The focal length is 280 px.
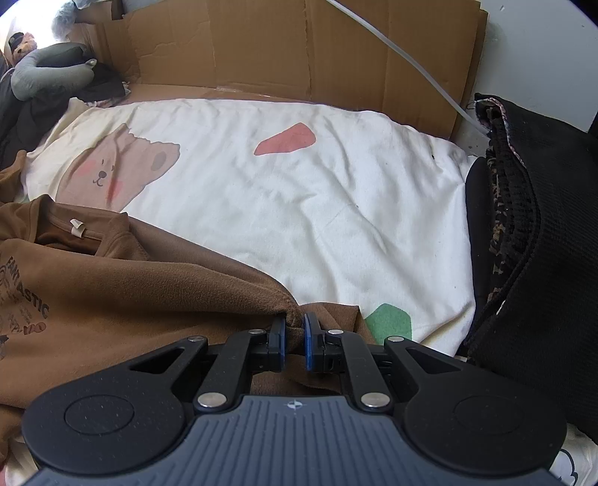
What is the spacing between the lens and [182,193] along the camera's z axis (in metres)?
0.270

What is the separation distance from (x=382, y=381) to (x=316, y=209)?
0.200m

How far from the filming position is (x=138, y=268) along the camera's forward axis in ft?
0.428

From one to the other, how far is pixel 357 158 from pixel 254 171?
0.363 feet

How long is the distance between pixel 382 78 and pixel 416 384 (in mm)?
360

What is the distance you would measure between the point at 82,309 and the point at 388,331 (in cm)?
20.4

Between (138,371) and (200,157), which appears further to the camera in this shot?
(200,157)

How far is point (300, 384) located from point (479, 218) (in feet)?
0.663

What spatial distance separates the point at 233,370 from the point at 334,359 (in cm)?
4.0

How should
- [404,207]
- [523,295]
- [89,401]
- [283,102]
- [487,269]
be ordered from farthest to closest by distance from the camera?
1. [283,102]
2. [404,207]
3. [487,269]
4. [523,295]
5. [89,401]

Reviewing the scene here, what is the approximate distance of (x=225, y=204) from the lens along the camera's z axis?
25.8 centimetres

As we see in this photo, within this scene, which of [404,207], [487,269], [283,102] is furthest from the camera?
[283,102]

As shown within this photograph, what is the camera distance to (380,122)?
12.01 inches

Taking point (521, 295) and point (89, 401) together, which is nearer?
point (89, 401)

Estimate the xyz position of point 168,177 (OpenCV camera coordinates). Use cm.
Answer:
(-15.1, -9.1, 28.5)

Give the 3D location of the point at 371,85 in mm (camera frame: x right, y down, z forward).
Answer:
(96, -228, 311)

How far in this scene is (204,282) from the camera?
0.135 m

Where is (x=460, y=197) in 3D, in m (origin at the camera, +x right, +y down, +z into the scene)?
(0.163, -0.059, 0.244)

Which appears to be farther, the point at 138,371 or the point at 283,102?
the point at 283,102

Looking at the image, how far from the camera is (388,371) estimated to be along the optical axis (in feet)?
0.264

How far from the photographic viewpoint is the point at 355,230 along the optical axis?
0.759 feet

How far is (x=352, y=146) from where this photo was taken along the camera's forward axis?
29.5cm

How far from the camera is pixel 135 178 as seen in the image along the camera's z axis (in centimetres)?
28.7
